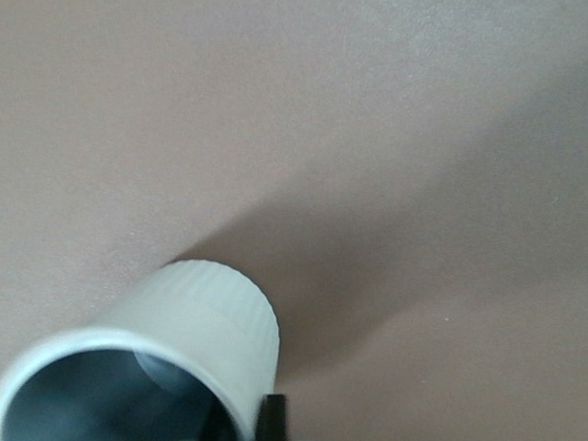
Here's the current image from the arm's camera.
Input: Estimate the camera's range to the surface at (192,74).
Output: about 20.5 centimeters
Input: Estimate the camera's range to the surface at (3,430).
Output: about 13.7 centimeters
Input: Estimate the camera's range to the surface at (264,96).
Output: about 20.5 centimeters
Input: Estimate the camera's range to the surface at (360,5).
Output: about 19.6 centimeters
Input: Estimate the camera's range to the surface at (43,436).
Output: about 15.2 centimeters
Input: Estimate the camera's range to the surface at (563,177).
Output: about 20.1 centimeters
